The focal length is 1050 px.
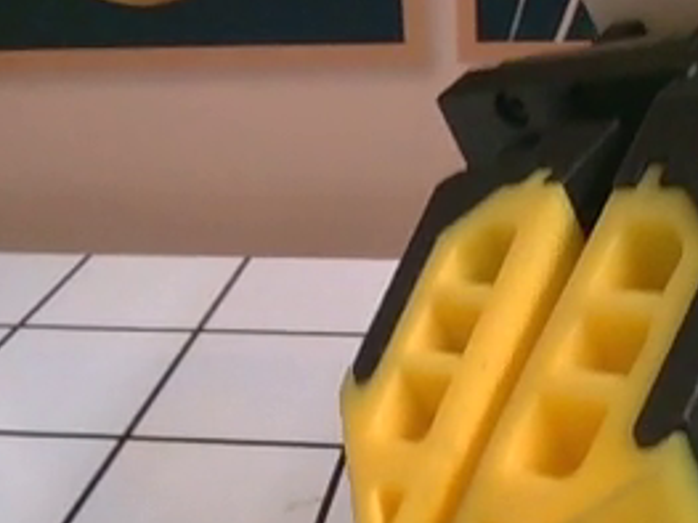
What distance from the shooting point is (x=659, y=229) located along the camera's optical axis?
12.6cm

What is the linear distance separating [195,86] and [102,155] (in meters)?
0.080

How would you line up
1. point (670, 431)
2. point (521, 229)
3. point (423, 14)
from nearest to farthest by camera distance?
point (670, 431)
point (521, 229)
point (423, 14)

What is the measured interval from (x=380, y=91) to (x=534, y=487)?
545mm

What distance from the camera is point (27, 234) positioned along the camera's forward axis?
73.2cm

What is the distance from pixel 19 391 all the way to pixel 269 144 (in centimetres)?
23.4

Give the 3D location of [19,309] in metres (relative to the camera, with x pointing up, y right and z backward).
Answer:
(-0.028, -0.180, -0.600)

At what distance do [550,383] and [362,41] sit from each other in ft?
1.753

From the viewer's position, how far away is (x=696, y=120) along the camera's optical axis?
0.432 ft

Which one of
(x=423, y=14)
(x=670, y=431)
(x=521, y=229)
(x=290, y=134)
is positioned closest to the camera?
(x=670, y=431)

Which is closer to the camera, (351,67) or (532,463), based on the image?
(532,463)

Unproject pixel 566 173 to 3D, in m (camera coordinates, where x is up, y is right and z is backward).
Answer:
(0.012, 0.030, -0.143)

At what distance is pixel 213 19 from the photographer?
654 mm

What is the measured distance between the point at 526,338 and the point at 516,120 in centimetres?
4.8

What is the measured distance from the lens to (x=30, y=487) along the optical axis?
0.439 metres

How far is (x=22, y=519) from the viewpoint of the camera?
418 millimetres

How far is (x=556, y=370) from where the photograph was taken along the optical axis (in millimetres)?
124

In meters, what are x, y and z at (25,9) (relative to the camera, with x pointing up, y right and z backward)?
(0.149, -0.193, -0.677)

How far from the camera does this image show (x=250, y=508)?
0.412m

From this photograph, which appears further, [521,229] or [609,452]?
[521,229]

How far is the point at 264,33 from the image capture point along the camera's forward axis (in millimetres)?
650

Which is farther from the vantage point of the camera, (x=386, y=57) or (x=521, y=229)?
(x=386, y=57)

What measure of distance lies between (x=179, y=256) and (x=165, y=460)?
0.281m
